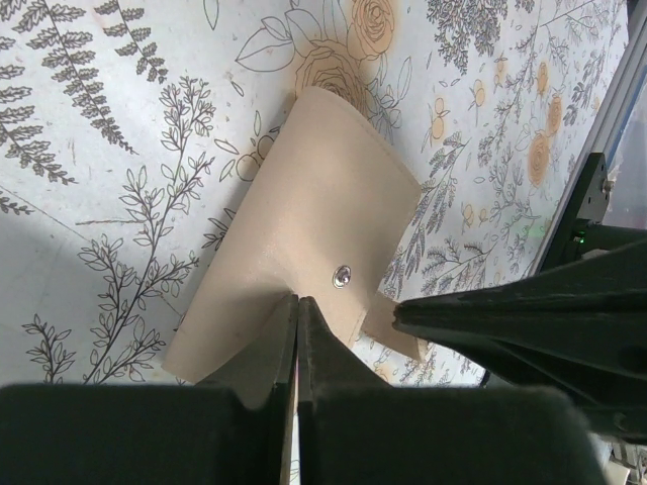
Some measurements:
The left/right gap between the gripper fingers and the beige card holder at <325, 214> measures 0.9 cm to the right.
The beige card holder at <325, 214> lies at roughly 15.3 cm from the camera.
